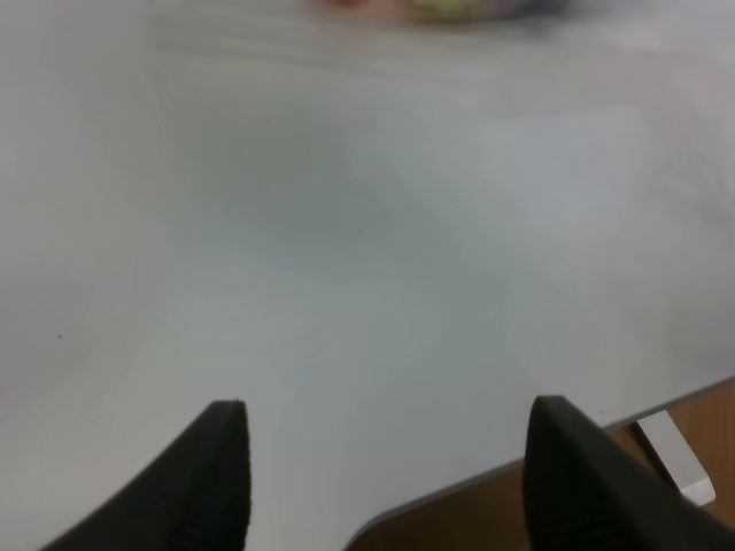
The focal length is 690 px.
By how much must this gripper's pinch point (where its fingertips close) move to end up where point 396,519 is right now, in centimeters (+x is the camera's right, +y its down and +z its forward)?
(0.8, 9.4, 23.9)

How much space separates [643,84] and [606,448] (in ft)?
1.87

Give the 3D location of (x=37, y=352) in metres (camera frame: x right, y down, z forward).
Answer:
(-0.191, 0.041, 0.400)

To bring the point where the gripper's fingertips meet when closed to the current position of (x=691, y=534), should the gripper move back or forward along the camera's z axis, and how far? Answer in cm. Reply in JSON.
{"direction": "back", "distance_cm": 4.2}

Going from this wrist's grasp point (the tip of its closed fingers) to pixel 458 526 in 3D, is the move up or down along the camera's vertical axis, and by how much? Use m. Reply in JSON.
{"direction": "down", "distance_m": 0.098}

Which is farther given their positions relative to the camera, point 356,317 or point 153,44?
point 153,44

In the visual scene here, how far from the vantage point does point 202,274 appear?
0.44m

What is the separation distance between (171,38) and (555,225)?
354mm

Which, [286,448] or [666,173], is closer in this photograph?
[286,448]

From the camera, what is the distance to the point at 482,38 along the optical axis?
63.0 centimetres

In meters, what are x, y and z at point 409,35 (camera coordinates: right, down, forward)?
(0.032, -0.218, 0.623)

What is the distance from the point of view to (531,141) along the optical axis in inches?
21.54

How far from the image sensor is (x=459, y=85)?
585mm

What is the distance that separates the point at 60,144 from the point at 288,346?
23.8cm

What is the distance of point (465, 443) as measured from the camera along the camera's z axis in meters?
0.39

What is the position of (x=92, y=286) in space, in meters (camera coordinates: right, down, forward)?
(-0.173, 0.004, 0.431)

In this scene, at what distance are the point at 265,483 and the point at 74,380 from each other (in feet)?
0.41

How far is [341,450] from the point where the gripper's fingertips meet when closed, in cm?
26.3

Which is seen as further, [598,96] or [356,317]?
[598,96]

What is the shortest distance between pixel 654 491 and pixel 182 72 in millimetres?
544

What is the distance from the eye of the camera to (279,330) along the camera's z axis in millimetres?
422

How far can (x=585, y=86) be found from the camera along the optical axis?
0.60 m

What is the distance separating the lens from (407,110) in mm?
559

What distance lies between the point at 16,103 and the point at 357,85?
0.26 meters

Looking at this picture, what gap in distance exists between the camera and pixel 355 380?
405 mm
